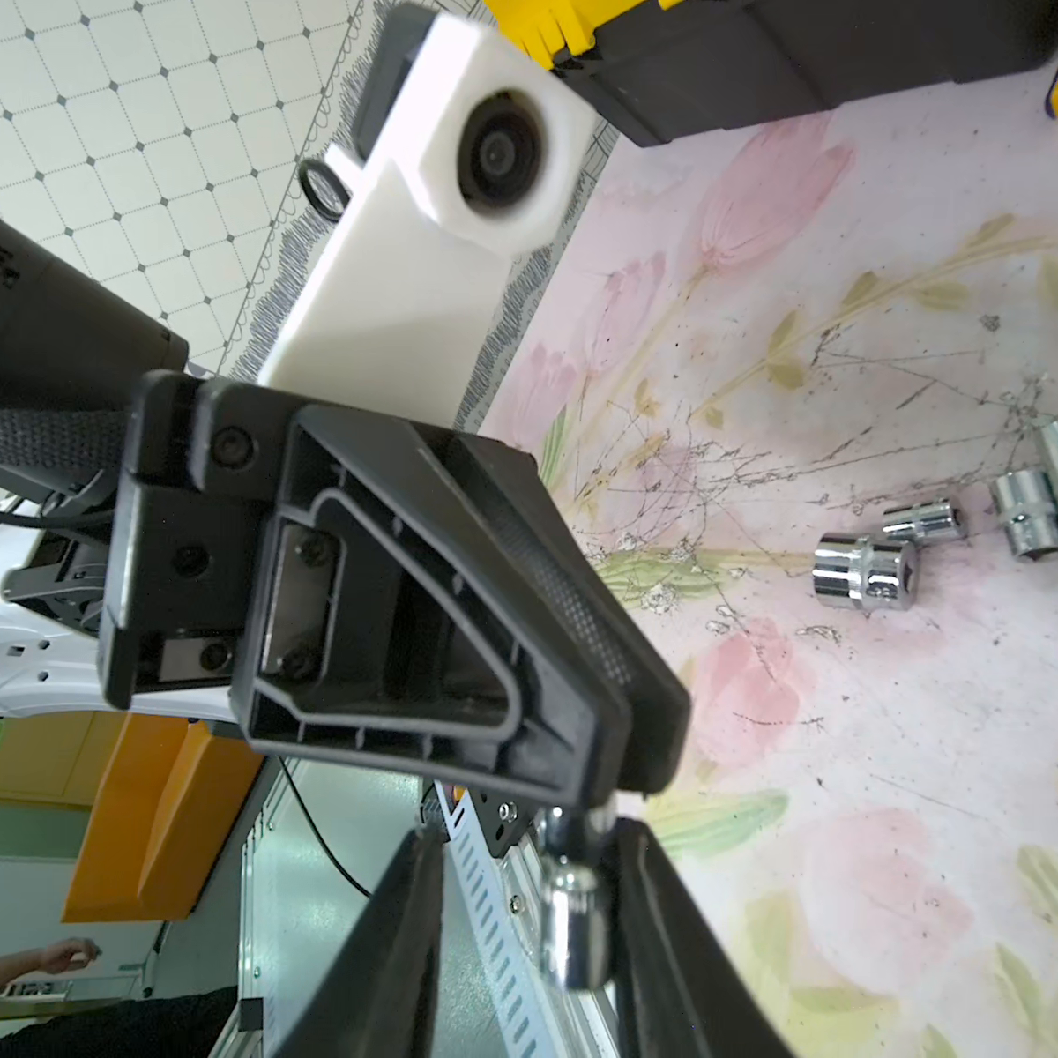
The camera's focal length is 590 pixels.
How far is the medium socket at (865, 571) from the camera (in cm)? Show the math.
Actual size ≈ 2.9 cm
Endpoints: (861, 610), (869, 536)
Apparent size = √((869 - 861)² + (610 - 536)²) = 74 px
Distance = focal length × actual size / apparent size = 590 × 2.9 / 74 = 23.1 cm
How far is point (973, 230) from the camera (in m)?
0.277
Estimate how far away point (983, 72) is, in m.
0.288
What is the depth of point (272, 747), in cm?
11.4
